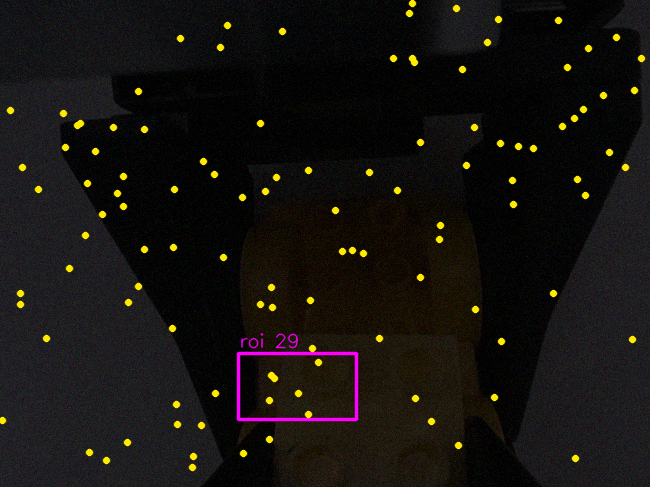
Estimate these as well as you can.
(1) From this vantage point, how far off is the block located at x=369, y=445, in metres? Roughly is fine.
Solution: I'd estimate 0.08 m.
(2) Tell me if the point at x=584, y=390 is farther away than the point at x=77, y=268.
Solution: No
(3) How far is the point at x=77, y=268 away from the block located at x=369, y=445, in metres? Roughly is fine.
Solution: About 0.12 m.
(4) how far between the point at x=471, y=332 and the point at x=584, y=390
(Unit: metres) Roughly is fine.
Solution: 0.05 m or so.
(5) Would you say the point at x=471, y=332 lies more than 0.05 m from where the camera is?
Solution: Yes
